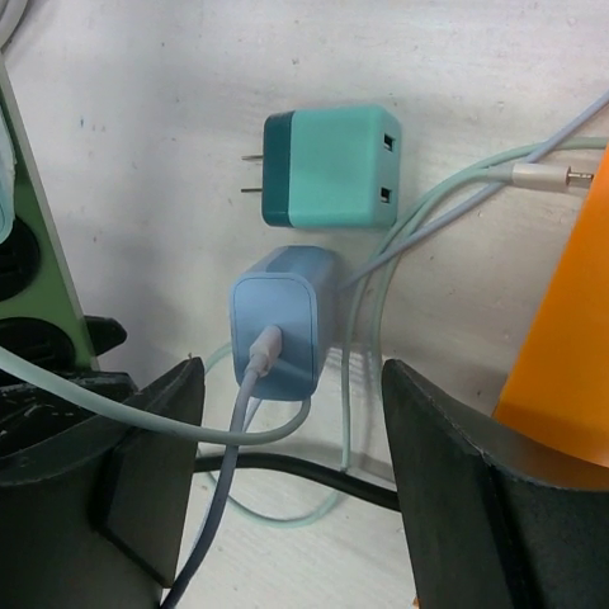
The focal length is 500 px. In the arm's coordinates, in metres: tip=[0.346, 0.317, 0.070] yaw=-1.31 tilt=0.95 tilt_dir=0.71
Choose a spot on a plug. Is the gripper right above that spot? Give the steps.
Plug: at (330, 171)
Going straight down, the gripper lands at: (300, 370)
Gap right in the picture ~ -0.001 m
Gap up in the picture ~ 0.065 m
Picture right, in the arm's axes = (cos(yaw), sin(yaw)) = (cos(-1.31), sin(-1.31)) = (0.258, -0.966)
Picture up, in the arm's axes = (-sin(yaw), cos(yaw)) = (0.966, 0.258)
Move = gap right * picture right + gap up * picture up = -0.001 * (0.258, -0.966) + 0.065 * (0.966, 0.258) = (0.063, 0.018) m
Target = tip + move = (0.346, 0.317) + (0.063, 0.018) = (0.409, 0.335) m
Length of the move = sqrt(0.063**2 + 0.018**2) = 0.066 m
Lined up (within 0.02 m)? 0.066 >= 0.02, so no
